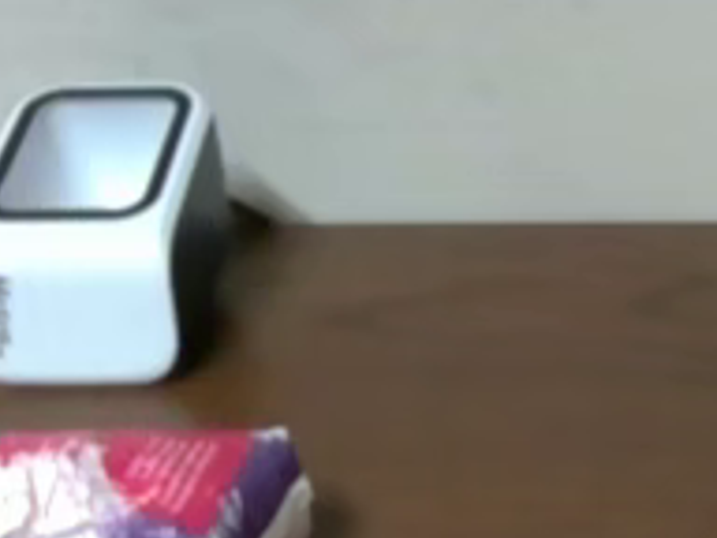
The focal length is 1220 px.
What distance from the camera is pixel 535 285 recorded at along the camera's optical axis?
1.796 ft

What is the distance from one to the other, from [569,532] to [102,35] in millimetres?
344

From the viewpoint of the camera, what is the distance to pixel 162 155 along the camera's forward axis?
1.680 feet

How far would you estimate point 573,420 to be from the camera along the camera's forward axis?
444 millimetres

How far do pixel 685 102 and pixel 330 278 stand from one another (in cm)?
18.4

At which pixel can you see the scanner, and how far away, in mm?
(91,226), 487 mm

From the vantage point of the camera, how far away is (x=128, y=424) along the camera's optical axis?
1.572 feet

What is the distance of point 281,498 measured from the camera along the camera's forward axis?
0.348 meters

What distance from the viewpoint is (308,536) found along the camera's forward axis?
0.366 m

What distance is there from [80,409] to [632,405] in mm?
211

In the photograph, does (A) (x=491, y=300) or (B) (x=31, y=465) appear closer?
(B) (x=31, y=465)

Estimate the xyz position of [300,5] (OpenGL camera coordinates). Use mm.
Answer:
(-22, 117, -582)

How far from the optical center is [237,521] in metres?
0.326

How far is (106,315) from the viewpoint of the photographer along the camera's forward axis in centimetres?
49.2

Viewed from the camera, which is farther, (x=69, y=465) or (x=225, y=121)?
(x=225, y=121)

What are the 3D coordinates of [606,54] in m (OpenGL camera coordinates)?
(0.115, 0.099, -0.562)

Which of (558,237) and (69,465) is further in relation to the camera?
(558,237)

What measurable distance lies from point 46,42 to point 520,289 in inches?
9.79
